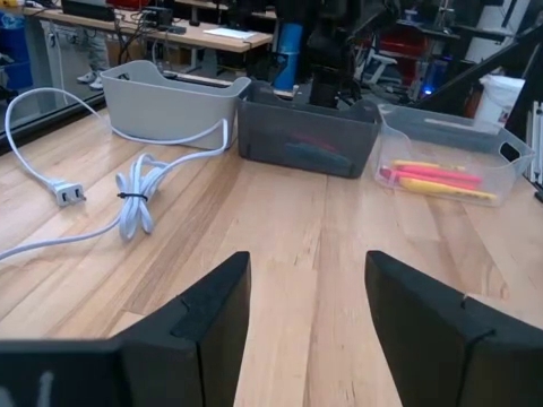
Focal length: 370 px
What distance separates the spot at (317, 343) from the spot at (417, 219) in centimetres?
=> 23.9 centimetres
For this image, determine the depth of the spot at (189, 77). I need it in centimetres.
=> 82.2 centimetres
Guess how far the spot at (399, 213) is from the lens. I need it in centimetres.
=> 44.8 centimetres
does the spot at (194, 124) sit further than 100 centimetres away from the lens
(Y/N)
=> N
